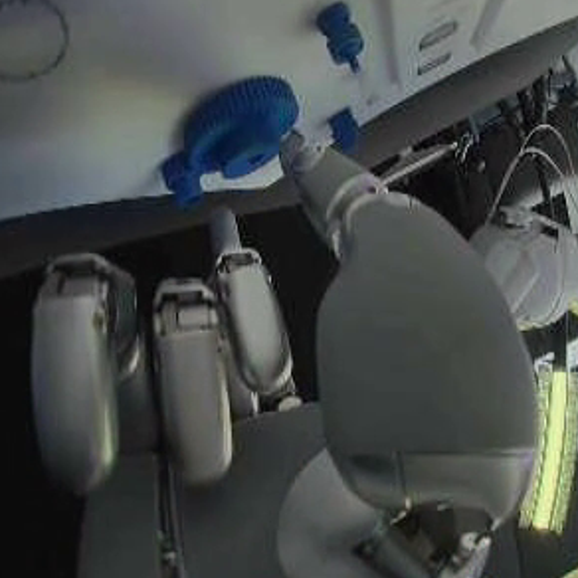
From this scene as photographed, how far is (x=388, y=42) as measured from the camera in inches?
4.36

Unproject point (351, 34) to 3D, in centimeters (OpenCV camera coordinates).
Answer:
(2.4, -8.0, 8.4)

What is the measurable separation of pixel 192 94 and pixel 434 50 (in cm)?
14.9

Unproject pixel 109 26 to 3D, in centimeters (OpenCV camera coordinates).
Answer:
(-4.9, -5.4, 4.8)

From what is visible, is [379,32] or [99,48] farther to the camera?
[379,32]

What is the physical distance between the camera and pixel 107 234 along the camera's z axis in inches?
8.50

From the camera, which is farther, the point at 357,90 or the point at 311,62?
the point at 357,90

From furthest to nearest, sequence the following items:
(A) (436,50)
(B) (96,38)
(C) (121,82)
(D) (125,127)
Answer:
(A) (436,50)
(D) (125,127)
(C) (121,82)
(B) (96,38)

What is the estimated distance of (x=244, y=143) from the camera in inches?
4.92

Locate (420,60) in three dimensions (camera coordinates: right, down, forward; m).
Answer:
(0.086, -0.119, 0.137)

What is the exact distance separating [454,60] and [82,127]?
23.6 centimetres

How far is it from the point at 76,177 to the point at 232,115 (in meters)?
0.080

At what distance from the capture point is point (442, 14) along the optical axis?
0.091 m

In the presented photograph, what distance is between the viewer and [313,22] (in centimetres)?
8.4

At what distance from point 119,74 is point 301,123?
13.7cm

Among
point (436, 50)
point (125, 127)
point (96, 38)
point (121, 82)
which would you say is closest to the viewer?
point (96, 38)

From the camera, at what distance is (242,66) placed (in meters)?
0.095

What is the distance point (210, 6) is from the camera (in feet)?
0.196

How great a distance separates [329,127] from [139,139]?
0.160m

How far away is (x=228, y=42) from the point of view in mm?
78

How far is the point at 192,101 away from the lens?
3.99 inches

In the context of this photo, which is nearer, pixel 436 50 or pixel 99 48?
pixel 99 48

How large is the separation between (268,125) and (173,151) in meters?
0.055
